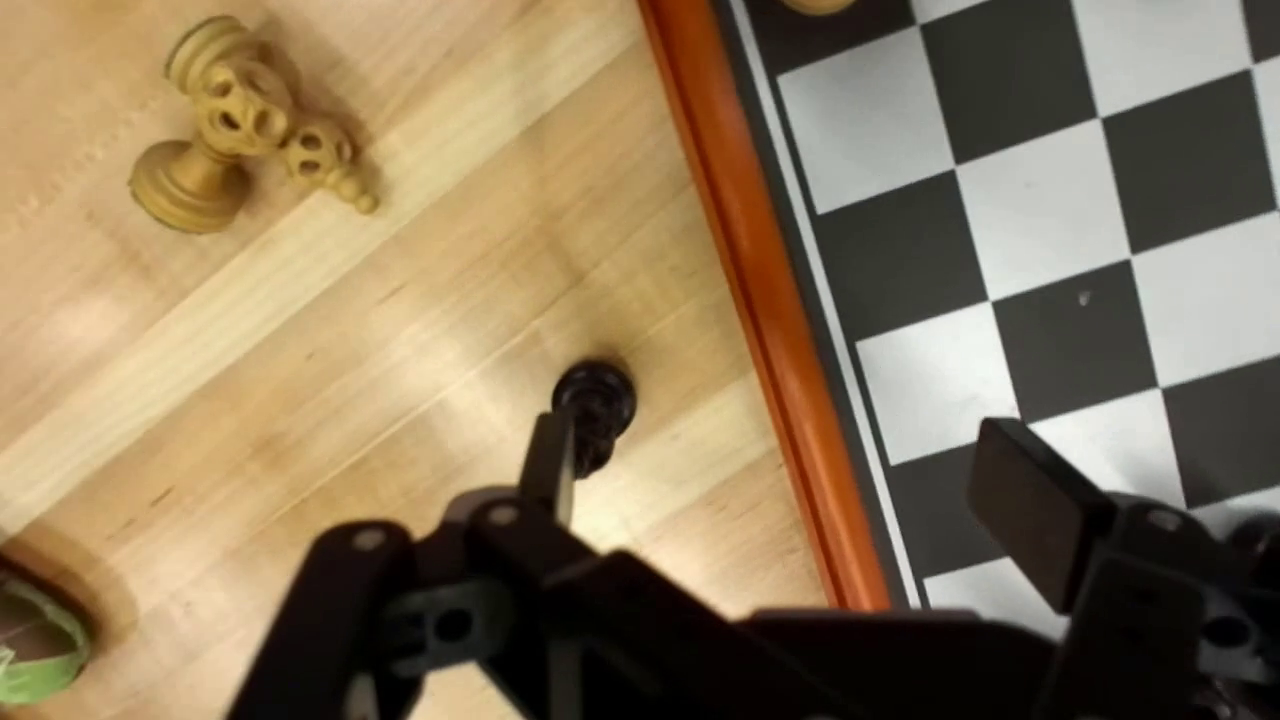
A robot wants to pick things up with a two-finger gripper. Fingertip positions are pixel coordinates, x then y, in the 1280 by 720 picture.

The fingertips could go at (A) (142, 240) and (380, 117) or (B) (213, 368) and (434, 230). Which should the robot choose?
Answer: A

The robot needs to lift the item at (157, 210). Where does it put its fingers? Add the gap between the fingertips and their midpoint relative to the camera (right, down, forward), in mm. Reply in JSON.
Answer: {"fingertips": [[118, 164], [384, 133]], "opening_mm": 87, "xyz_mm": [-121, -65, 226]}

